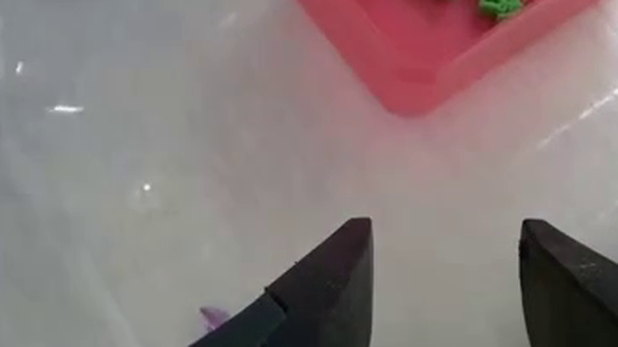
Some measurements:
Taking depth into account, the spot at (390, 58) and the spot at (397, 18) are 0.080 m apart.
From the viewpoint of this photo, the spot at (233, 96) is 0.291 m away.
The spot at (390, 58) sits 0.230 m from the camera.
Comparing how far the spot at (419, 286) and the spot at (196, 44) are from the camera, the nearer is the spot at (419, 286).
Measured from the camera, the spot at (575, 119) is 0.278 m away.
The estimated depth of the spot at (192, 196) from the camera is 0.274 m.
